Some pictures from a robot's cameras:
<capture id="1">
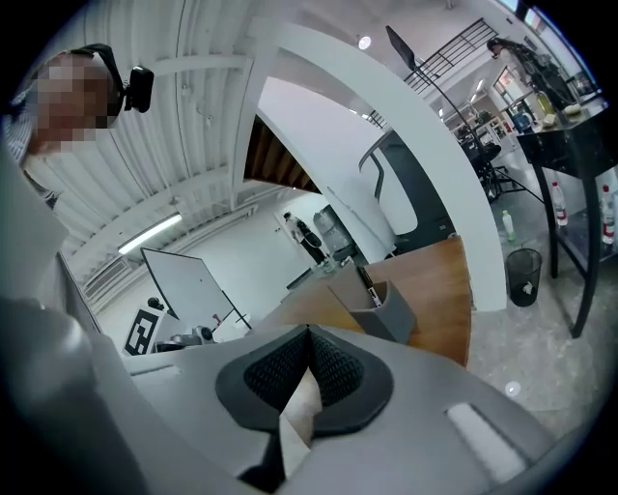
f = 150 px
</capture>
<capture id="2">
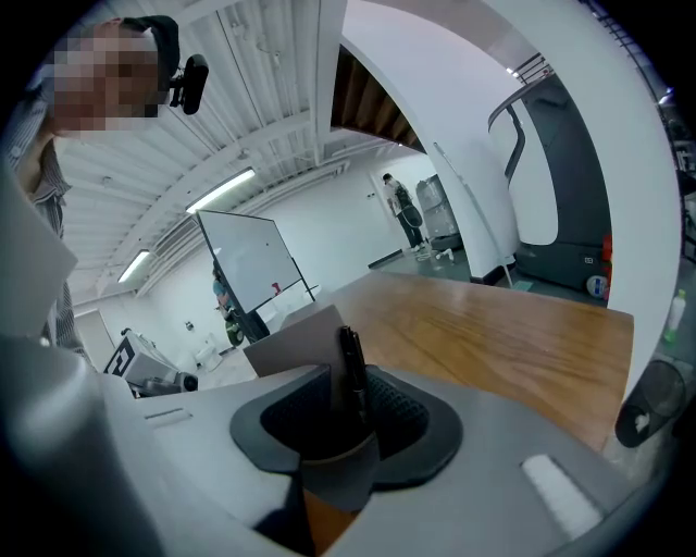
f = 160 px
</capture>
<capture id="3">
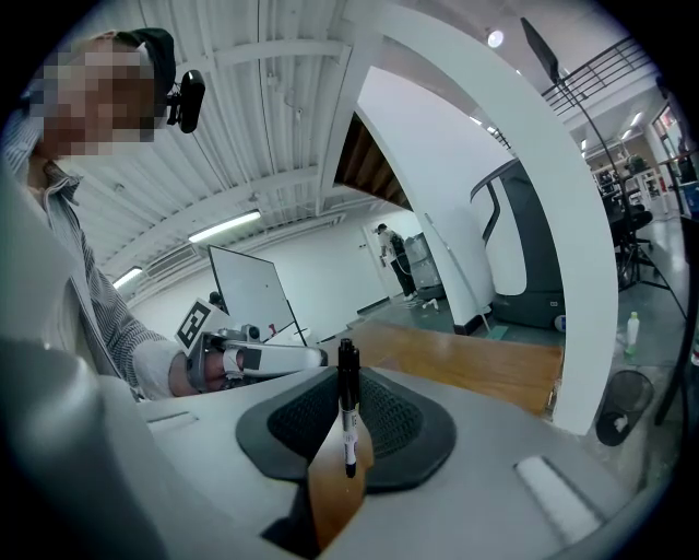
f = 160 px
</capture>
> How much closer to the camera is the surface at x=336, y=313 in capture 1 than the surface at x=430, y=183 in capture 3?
2.3 feet
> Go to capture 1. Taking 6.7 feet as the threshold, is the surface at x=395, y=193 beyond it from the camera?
nope
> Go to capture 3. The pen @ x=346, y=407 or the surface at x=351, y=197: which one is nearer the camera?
the pen @ x=346, y=407
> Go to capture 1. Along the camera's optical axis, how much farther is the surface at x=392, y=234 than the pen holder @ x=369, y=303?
about 3.8 feet
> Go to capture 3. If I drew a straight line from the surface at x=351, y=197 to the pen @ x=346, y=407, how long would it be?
about 12.1 feet
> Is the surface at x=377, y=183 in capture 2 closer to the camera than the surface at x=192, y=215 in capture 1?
nope
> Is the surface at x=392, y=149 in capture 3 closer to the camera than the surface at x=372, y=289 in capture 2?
nope
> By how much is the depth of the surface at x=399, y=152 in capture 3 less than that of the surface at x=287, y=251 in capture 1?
9.1 feet
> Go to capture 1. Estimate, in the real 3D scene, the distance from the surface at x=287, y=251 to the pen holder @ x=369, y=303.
about 12.2 feet
